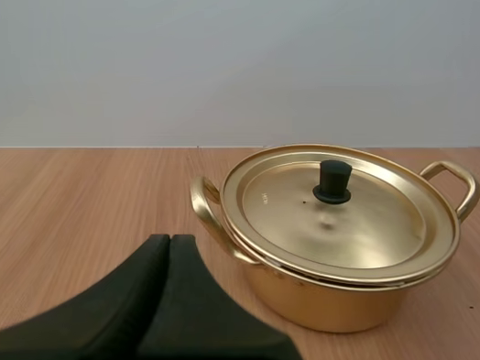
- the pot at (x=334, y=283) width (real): 6.1 inches.
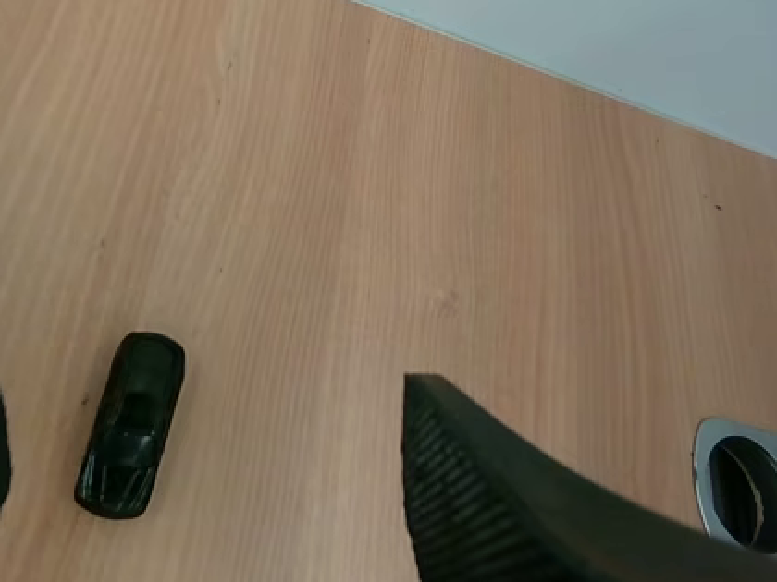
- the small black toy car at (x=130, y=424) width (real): 1.0 inches.
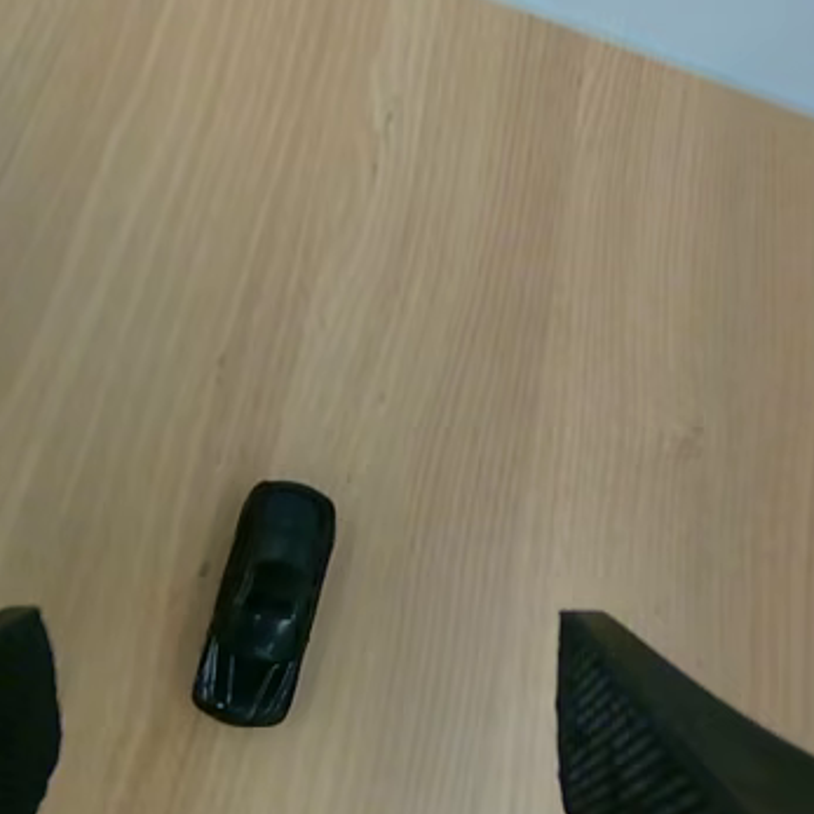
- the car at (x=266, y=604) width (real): 1.0 inches.
